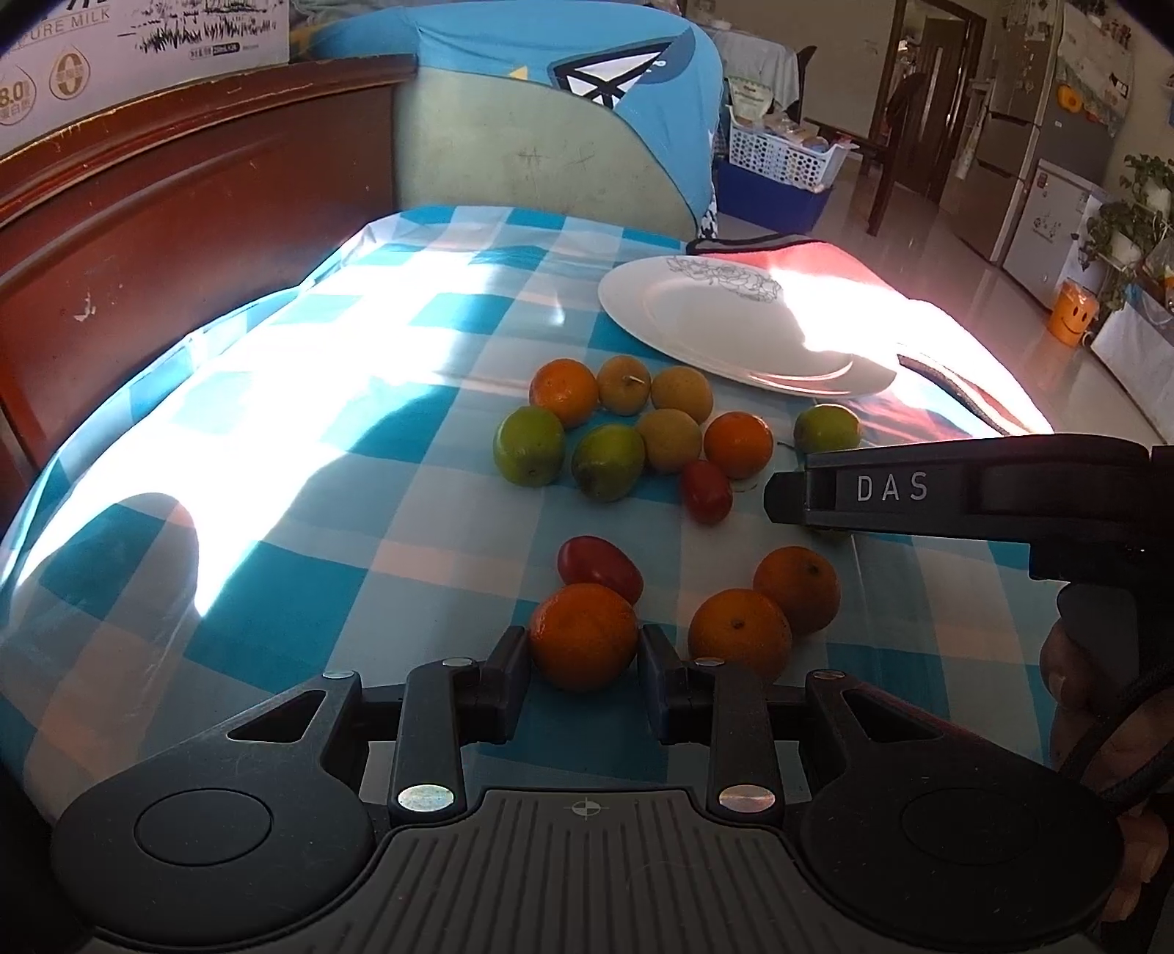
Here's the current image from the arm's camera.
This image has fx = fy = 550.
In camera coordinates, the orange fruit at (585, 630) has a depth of 5.5 inches.
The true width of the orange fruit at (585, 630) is 1.2 inches.
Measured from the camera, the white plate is 13.8 inches away.
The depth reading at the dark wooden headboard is 8.4 inches.
